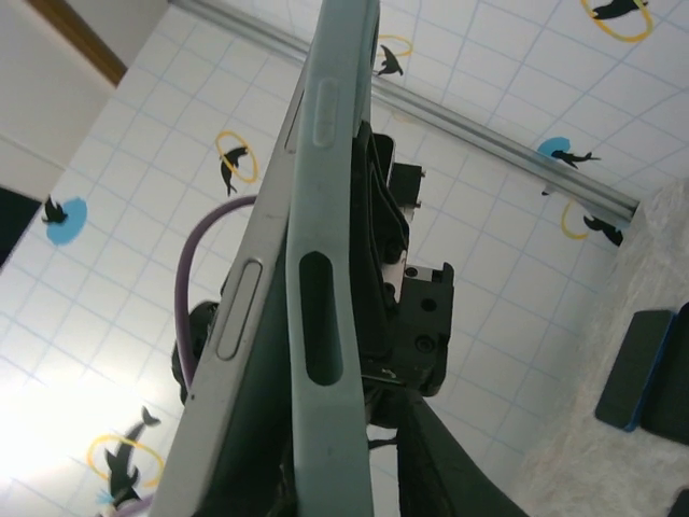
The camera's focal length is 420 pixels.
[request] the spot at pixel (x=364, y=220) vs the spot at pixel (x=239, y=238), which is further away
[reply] The spot at pixel (x=239, y=238)
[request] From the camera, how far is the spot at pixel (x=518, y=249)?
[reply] 75.1cm
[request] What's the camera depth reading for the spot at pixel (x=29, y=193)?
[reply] 207.9cm
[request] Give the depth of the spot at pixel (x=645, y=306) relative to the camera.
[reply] 53.7cm
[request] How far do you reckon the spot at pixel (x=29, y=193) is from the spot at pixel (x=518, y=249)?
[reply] 233.5cm
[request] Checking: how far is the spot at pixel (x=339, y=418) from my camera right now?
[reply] 6.1cm
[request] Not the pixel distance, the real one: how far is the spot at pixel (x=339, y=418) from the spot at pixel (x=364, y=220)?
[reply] 7.6cm
